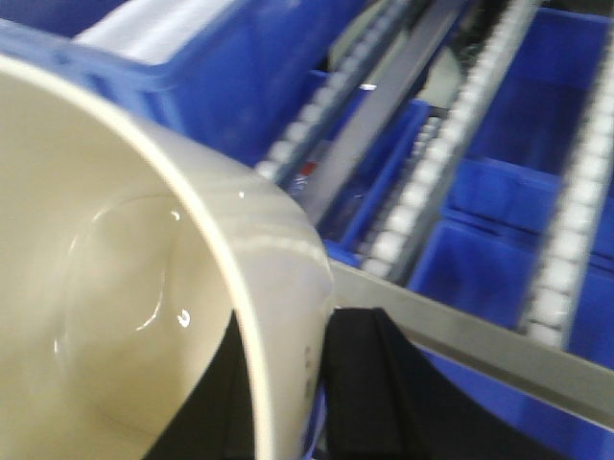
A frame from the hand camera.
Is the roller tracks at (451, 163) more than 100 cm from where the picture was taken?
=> No
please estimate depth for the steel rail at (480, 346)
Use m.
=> 0.409 m
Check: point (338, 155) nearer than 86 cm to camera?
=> Yes
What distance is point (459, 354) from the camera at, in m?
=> 0.415 m
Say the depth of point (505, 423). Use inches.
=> 2.9 in
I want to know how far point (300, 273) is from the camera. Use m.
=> 0.103 m
